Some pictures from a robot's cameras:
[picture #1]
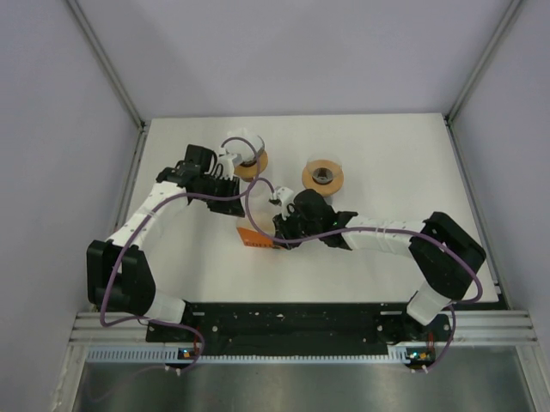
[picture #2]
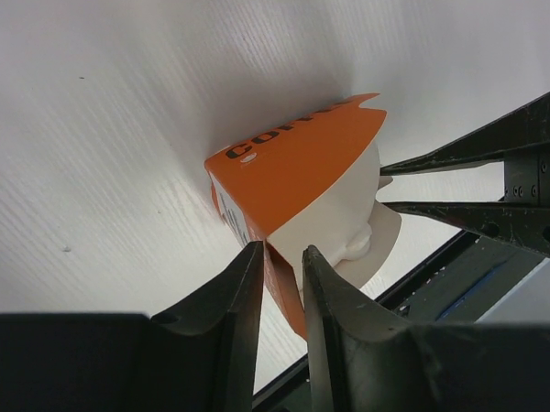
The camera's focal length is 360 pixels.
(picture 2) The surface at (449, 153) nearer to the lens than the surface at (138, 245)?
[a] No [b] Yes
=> b
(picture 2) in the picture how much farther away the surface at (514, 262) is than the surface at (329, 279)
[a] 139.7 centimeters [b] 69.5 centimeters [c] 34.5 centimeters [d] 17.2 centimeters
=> c
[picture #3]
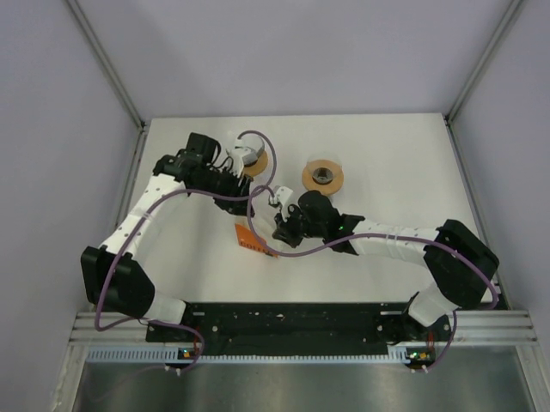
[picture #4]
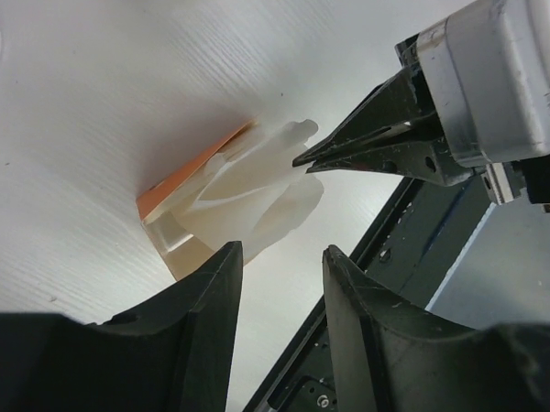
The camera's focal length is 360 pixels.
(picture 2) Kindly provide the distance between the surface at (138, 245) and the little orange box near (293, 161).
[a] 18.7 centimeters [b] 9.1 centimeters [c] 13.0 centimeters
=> c
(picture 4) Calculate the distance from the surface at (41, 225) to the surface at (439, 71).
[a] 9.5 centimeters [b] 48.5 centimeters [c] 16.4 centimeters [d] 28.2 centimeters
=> d
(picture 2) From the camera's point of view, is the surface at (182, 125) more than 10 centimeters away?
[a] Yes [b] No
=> a
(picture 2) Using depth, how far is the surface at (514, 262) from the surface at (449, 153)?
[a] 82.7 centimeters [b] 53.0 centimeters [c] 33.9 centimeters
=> c
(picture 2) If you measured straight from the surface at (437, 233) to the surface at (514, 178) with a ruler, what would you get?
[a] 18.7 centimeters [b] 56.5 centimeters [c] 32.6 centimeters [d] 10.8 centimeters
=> a
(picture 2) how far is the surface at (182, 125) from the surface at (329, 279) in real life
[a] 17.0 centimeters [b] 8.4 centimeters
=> a
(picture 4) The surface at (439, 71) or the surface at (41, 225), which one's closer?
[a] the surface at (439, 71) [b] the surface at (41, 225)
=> a
